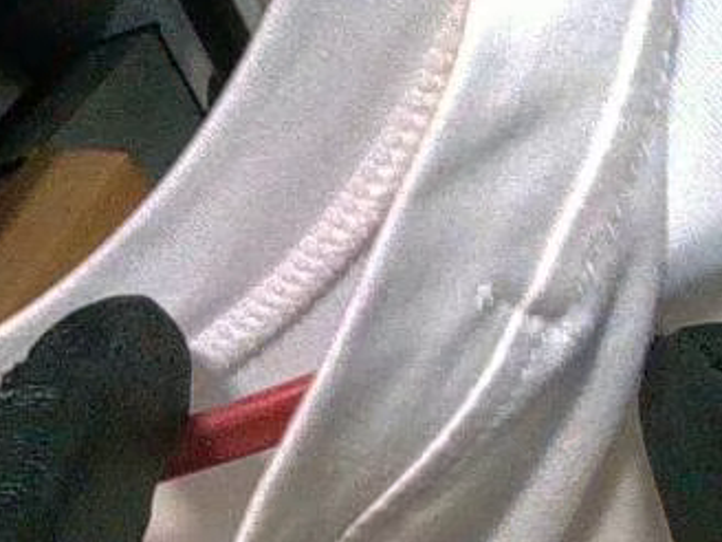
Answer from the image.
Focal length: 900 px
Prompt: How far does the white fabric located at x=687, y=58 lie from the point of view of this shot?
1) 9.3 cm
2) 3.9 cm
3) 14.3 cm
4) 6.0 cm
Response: 1

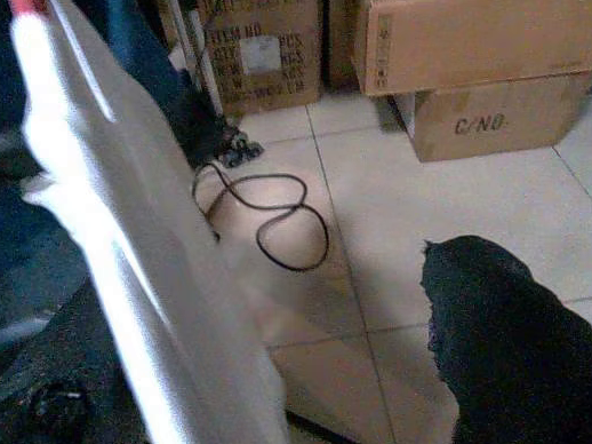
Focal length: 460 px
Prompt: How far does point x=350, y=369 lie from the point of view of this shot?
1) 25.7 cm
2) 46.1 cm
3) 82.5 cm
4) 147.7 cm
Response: 3

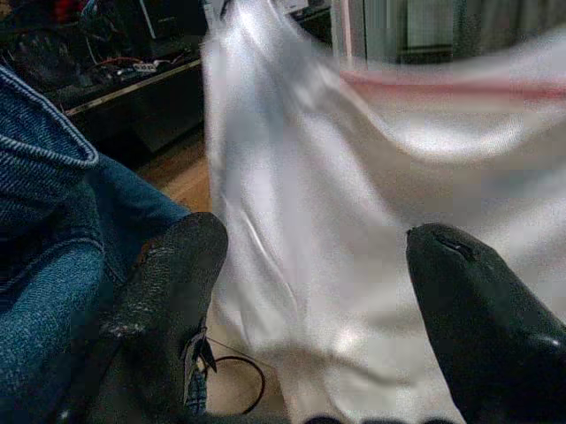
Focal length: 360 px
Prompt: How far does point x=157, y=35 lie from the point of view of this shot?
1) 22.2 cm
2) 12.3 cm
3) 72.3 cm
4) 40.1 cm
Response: 3

